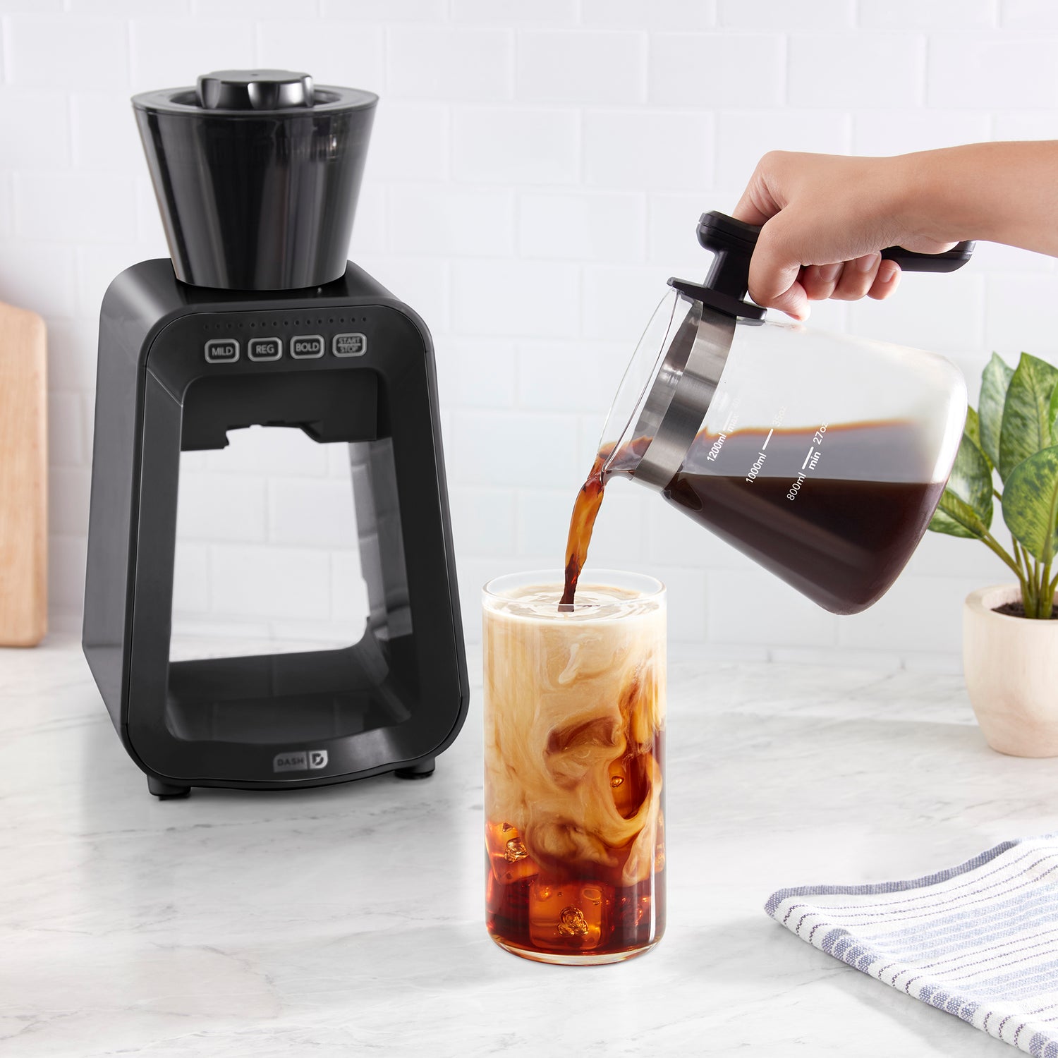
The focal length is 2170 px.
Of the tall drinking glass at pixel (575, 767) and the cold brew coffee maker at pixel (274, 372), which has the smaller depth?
the tall drinking glass

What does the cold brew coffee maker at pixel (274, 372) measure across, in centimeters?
around 17.0 cm

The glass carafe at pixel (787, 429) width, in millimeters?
around 144 mm

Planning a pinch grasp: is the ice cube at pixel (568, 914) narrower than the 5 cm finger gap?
yes

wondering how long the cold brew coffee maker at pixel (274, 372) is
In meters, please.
around 0.350 m

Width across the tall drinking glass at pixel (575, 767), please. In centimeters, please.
around 7.2 cm

